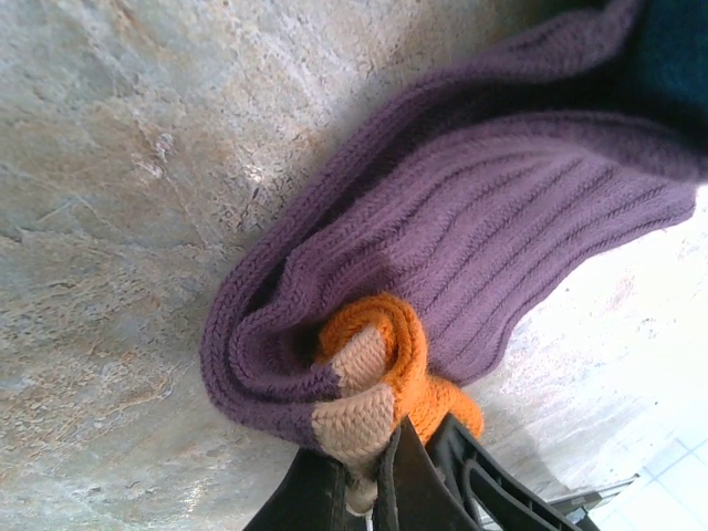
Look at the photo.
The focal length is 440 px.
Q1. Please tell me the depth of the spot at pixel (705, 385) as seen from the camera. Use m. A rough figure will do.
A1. Approximately 0.44 metres.

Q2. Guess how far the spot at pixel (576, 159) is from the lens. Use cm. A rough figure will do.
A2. That's 9 centimetres.

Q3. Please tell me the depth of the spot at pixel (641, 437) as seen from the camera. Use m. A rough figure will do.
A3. Roughly 0.45 metres.

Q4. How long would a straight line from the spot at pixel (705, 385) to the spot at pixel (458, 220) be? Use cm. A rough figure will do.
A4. Around 50 centimetres.

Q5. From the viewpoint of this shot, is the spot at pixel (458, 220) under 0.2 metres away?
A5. Yes

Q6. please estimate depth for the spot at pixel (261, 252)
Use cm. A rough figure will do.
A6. Looks like 8 centimetres.

